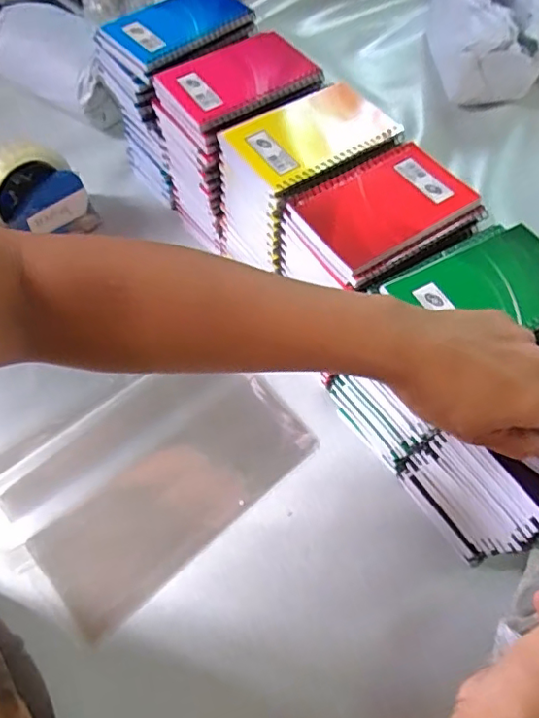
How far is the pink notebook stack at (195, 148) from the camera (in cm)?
57.4
